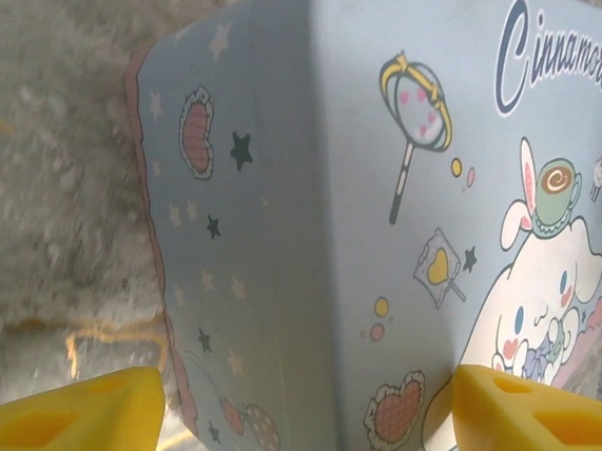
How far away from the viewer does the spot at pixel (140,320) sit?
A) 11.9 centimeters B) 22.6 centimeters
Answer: A) 11.9 centimeters
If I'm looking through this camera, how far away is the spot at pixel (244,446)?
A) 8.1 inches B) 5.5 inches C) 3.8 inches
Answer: C) 3.8 inches
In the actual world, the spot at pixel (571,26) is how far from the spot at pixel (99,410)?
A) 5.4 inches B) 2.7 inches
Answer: A) 5.4 inches
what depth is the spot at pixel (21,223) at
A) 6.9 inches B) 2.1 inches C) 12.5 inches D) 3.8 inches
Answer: D) 3.8 inches
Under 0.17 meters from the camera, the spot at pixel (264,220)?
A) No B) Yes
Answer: B) Yes
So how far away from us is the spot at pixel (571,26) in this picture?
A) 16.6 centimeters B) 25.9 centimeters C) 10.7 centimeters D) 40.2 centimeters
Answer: C) 10.7 centimeters
